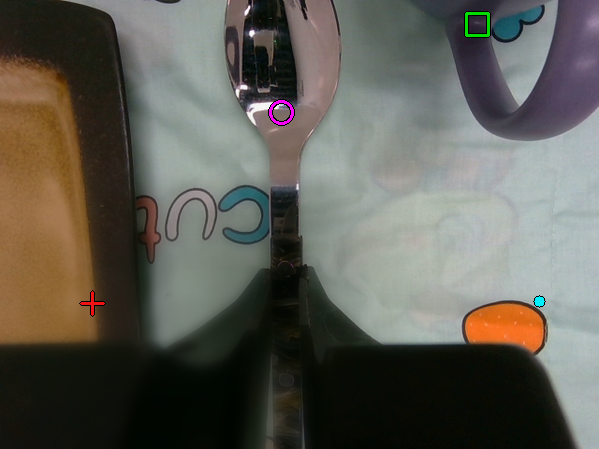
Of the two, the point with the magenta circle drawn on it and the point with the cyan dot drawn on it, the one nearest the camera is the point with the magenta circle drawn on it.
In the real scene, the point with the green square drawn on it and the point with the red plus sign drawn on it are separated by 18.6 cm, point to point.
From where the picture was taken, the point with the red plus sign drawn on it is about 16.2 cm away.
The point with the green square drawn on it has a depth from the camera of 12.2 cm.
